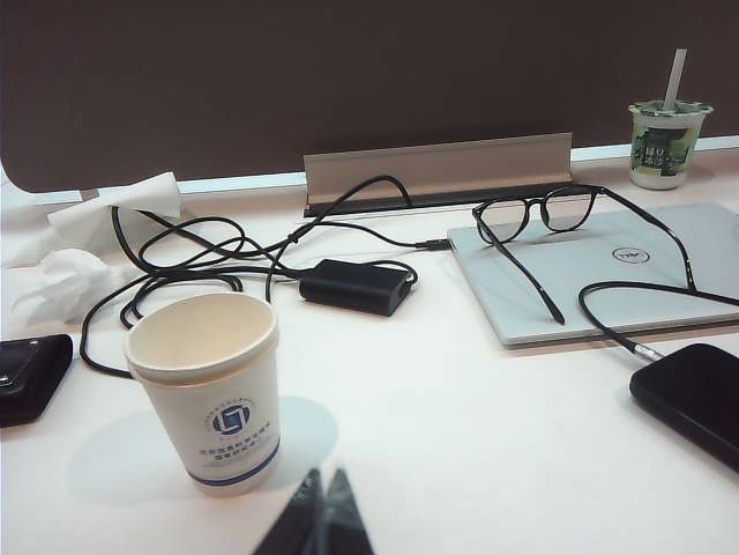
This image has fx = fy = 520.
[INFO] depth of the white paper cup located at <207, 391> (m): 0.248
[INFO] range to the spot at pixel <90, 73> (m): 0.678
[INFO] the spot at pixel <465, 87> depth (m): 0.718
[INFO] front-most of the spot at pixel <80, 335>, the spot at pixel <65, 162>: spot at pixel <80, 335>
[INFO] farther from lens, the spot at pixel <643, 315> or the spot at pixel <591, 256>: spot at pixel <591, 256>
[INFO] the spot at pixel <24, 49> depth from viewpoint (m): 0.658
